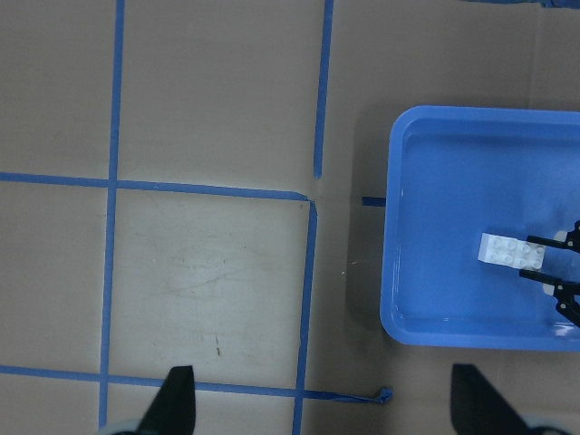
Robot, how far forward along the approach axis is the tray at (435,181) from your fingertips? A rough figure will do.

34 cm

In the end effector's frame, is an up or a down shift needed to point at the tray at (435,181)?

up

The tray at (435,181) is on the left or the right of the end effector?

right

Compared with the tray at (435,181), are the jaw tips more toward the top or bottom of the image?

bottom

